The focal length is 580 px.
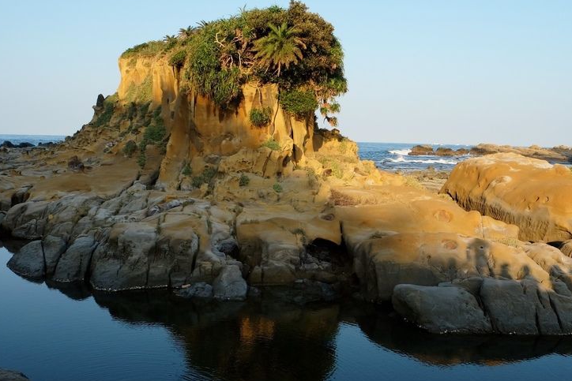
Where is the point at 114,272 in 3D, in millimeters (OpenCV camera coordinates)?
(-7081, 3416, 24599)

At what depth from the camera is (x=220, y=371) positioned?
16.5 metres

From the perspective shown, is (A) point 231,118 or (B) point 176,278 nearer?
(B) point 176,278

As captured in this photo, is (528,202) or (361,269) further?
(528,202)

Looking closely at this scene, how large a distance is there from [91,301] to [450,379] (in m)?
14.2

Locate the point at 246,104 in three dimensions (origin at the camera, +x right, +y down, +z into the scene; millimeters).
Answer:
(-2330, -5164, 35431)

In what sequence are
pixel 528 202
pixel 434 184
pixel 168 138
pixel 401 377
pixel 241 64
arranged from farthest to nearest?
pixel 434 184 → pixel 168 138 → pixel 241 64 → pixel 528 202 → pixel 401 377

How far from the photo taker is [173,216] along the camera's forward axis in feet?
89.9

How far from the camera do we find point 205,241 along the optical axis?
25448 mm

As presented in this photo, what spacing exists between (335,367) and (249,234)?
33.4ft

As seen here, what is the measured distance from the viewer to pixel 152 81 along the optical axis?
163ft

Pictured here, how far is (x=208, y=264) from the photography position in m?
24.6

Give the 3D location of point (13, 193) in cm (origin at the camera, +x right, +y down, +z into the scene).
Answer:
(-1776, 22, 3928)

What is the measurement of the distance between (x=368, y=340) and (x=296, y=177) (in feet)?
47.4

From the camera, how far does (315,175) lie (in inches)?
1305

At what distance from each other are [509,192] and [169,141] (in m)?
21.2

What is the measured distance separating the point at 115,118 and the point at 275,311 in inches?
1441

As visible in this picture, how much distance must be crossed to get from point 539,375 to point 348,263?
11.0 meters

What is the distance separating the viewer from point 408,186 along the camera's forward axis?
116ft

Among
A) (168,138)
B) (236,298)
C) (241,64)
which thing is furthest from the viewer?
(168,138)

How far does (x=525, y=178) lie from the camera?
3181 cm

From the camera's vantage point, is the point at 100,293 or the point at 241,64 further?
the point at 241,64

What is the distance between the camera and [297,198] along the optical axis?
1201 inches
